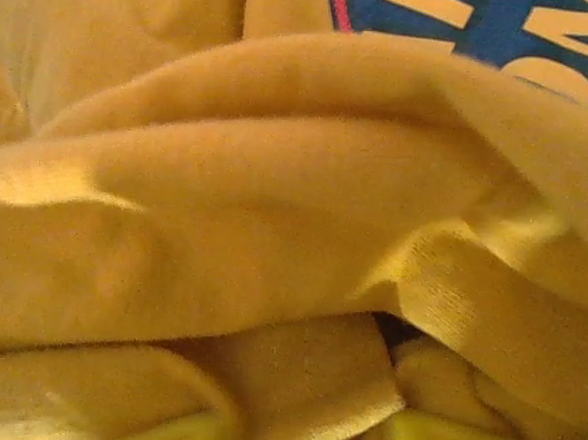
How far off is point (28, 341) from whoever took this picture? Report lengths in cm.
7.7

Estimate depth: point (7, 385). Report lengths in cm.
7.5

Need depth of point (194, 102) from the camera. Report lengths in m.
0.075

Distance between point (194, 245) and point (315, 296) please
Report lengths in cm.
2.0

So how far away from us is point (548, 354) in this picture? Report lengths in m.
0.071

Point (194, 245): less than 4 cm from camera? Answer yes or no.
no

